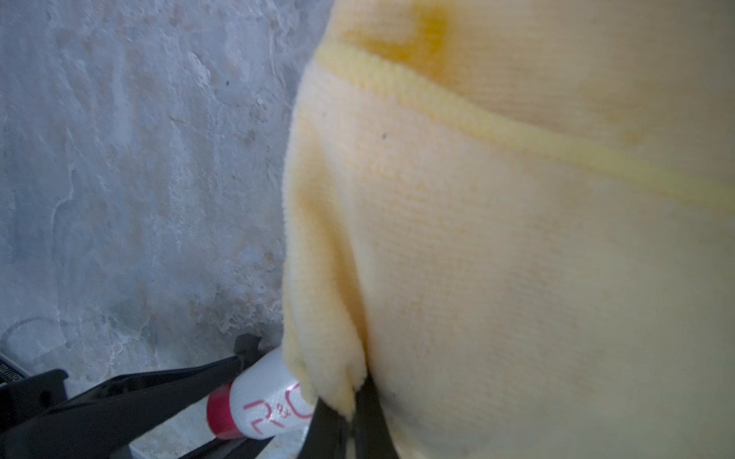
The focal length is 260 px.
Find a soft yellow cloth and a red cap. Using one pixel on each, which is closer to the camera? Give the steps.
Soft yellow cloth: at (524, 112), depth ≈ 6.2 cm
Red cap: at (220, 421), depth ≈ 11.9 cm
Comparison: 6.2 < 11.9
Answer: soft yellow cloth
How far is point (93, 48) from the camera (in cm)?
13.1
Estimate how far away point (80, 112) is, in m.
0.146
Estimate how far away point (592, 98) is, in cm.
6.1
